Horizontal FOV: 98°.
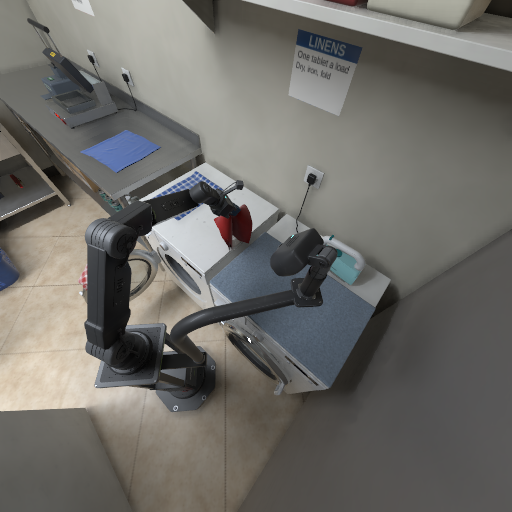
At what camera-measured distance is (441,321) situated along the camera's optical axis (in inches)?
25.84

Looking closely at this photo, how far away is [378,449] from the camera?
1.740ft

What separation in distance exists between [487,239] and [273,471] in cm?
134.1

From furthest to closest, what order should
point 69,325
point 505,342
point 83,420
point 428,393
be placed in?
point 69,325 → point 83,420 → point 428,393 → point 505,342

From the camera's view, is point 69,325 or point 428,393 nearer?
point 428,393

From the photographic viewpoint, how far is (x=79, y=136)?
4.635 ft

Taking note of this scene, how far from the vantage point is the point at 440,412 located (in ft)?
1.45

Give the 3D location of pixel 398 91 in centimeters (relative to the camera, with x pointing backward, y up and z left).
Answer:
(-63.0, 46.7, -40.5)

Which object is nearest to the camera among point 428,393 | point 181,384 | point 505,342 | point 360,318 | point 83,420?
point 505,342

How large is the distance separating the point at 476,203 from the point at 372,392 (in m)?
0.68

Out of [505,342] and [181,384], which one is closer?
[505,342]

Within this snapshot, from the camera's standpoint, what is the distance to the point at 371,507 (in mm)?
438

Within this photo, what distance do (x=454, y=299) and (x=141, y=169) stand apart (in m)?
1.53

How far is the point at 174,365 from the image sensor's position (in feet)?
2.44

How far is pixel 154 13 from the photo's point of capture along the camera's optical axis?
3.331 ft

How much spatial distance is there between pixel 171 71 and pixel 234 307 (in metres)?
1.37

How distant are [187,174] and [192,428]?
1545 millimetres

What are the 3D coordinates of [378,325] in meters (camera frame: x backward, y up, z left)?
(-1.150, -0.360, -0.635)

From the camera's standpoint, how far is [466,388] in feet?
1.40

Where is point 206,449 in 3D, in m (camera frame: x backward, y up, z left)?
(-1.302, -1.136, 0.291)

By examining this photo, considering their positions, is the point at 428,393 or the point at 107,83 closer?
the point at 428,393

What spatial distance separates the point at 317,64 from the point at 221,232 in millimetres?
655

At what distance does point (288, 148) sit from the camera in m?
0.99
